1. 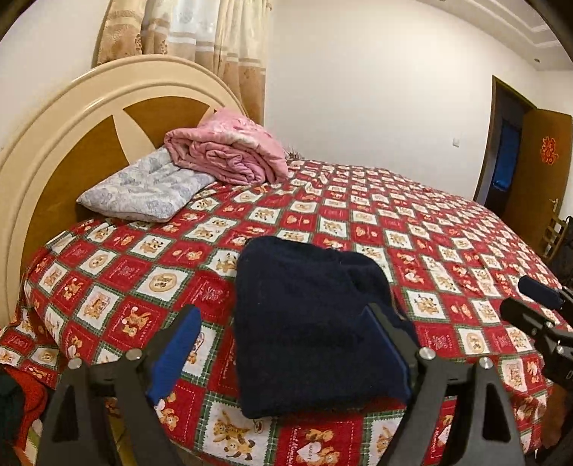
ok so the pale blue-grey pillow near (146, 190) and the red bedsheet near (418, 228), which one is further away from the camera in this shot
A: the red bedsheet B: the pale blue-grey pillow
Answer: A
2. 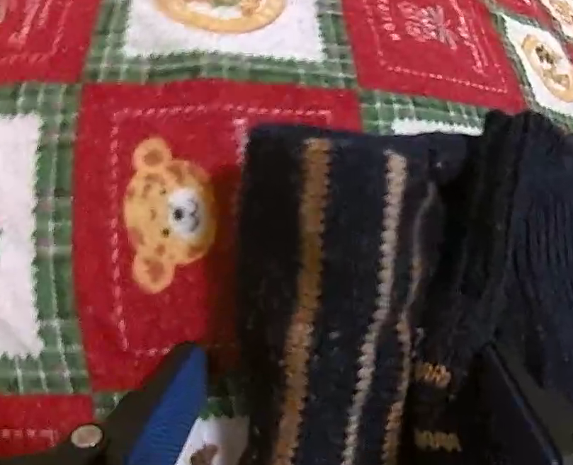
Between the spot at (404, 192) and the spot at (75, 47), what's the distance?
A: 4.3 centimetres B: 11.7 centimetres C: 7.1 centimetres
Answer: B
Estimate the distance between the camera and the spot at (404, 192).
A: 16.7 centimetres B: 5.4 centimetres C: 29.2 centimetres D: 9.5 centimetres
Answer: D
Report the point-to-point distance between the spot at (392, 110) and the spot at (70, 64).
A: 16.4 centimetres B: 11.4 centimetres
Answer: B
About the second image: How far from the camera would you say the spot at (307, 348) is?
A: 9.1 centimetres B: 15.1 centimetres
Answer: A
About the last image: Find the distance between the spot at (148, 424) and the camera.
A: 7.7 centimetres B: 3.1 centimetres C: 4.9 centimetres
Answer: A
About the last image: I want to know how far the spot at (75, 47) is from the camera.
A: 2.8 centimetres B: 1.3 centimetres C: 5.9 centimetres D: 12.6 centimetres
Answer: D
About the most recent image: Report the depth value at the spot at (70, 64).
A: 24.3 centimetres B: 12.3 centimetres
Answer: B
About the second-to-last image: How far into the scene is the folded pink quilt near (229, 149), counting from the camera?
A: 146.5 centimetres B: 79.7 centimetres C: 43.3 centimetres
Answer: B
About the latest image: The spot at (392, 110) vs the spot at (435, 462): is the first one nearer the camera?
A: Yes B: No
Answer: B
